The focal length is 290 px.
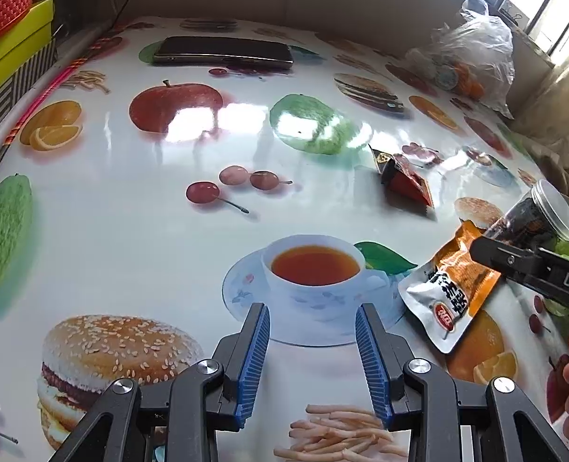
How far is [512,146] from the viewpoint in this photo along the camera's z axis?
0.377 m

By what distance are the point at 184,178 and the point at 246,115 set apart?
0.086m

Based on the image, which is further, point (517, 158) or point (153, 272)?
point (517, 158)

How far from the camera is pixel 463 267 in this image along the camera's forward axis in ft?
0.558

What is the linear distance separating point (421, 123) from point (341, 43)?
0.232 m

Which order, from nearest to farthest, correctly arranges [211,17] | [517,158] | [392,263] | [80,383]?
1. [80,383]
2. [392,263]
3. [517,158]
4. [211,17]

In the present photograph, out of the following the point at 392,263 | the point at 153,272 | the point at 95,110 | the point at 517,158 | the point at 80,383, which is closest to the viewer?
the point at 80,383

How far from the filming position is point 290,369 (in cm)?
12.5

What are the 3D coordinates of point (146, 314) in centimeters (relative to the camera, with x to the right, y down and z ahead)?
(-6.8, 3.9, 12.5)

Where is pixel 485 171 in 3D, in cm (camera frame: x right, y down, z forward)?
(24.2, -7.6, 28.5)

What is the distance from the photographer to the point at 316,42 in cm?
39.1

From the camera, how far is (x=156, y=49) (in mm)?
279

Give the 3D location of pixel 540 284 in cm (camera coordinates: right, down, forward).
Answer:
(12.2, 2.5, 9.7)

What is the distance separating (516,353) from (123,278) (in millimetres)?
266

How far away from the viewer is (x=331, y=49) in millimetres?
382

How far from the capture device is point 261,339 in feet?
0.334

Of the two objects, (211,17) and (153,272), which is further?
(211,17)

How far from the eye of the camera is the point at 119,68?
0.241m

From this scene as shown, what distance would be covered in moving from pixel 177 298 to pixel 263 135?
0.460 ft

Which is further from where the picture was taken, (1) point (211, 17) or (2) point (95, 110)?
(1) point (211, 17)

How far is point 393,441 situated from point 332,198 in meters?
0.155

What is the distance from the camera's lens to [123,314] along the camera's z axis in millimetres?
121

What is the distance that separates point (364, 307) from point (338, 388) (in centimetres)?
4.8
